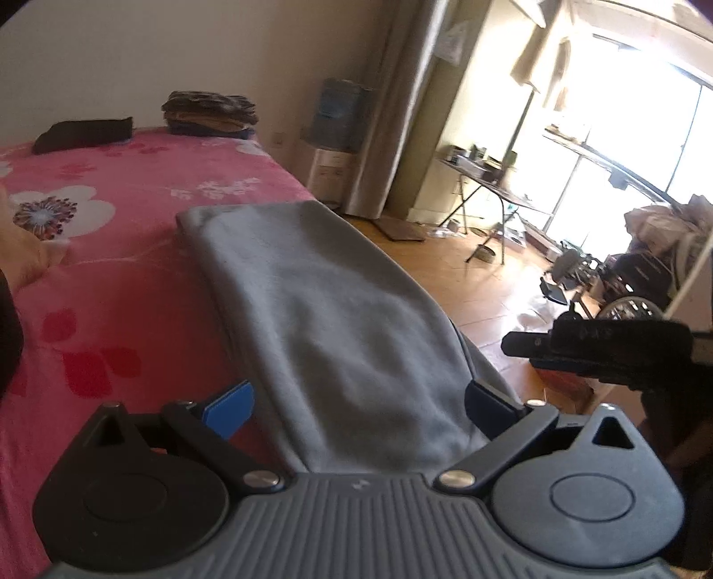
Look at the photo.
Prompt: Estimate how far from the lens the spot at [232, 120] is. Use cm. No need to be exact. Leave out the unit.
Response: 75

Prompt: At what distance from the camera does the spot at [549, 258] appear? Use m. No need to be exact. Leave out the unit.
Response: 2.51

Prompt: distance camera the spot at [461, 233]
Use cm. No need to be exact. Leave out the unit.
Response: 224

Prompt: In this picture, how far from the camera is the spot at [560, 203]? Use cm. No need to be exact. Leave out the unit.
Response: 244

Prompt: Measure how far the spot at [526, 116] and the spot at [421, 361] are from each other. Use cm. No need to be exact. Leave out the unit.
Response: 239

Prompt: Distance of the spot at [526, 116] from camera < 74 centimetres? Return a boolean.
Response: False

